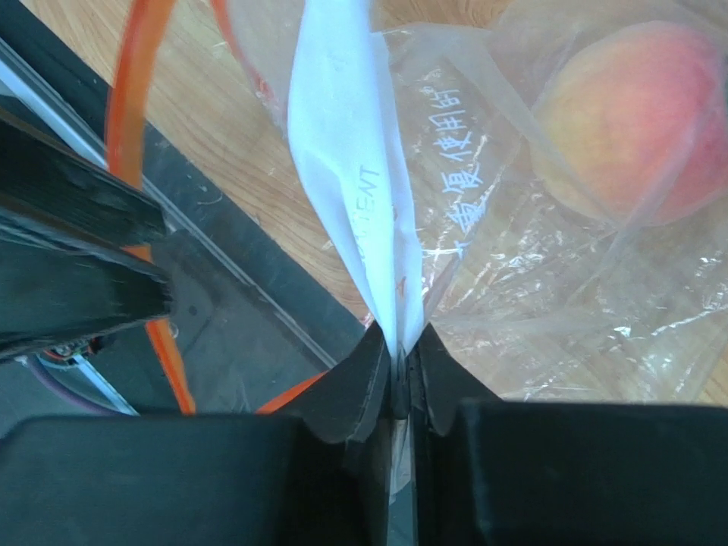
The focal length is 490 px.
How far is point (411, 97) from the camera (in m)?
0.25
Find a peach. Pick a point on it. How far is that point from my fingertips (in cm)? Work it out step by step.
Where the fingertips would meet: pixel (398, 327), depth ≈ 14.9 cm
Peach: pixel (631, 114), depth ≈ 22.3 cm
Forward = object depth − fingertip depth = 22.3 − 14.9 = 7.4 cm
Right of the fingertips ≈ 10.6 cm
Down from the fingertips ≈ -8.9 cm
Total distance = √(forward² + right² + down²) = √(7.4² + 10.6² + (-8.9)²) = 15.7 cm
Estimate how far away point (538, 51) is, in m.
0.23
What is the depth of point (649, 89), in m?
0.22
